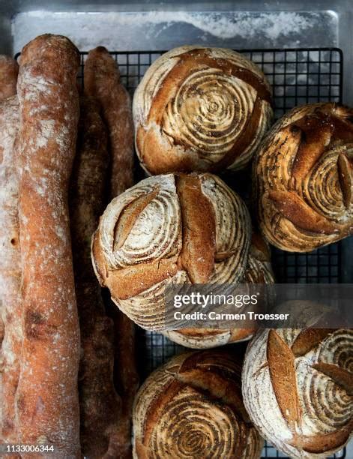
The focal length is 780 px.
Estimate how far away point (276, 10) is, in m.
1.117
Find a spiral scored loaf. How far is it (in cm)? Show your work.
Location: (169, 241)
Edge pixels: (100, 281), (240, 200)
Apparent size = √((240 − 100)² + (281 − 200)²) = 162 px
Actual size ≈ 17.5 cm
Distance = focal length × actual size ÷ apparent size = 780 × 17.5 ÷ 162 = 84.3 cm
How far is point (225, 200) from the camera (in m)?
0.871
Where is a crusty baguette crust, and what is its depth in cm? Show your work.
Location: (46, 244)
Edge pixels: (40, 454), (46, 34)
Apparent size = √((46 − 40)² + (454 − 34)²) = 420 px
Actual size ≈ 49.2 cm
Distance = focal length × actual size ÷ apparent size = 780 × 49.2 ÷ 420 = 91.4 cm
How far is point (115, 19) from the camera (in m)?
1.129
